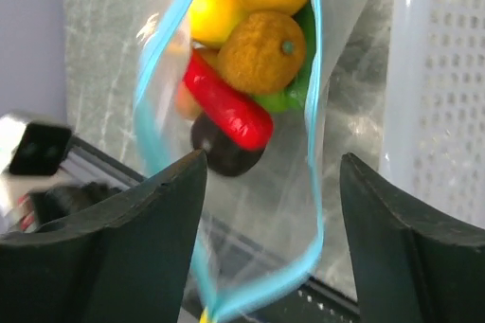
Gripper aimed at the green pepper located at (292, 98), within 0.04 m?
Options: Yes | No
No

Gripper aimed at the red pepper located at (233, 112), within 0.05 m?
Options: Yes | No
No

